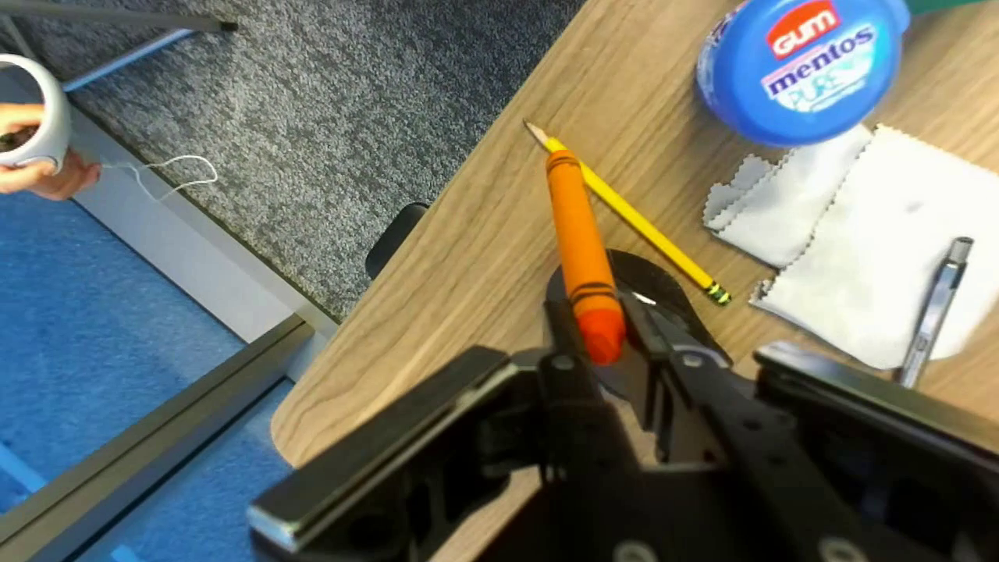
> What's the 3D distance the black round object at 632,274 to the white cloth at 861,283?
~114 mm
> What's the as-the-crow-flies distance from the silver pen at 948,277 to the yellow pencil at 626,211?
~155 mm
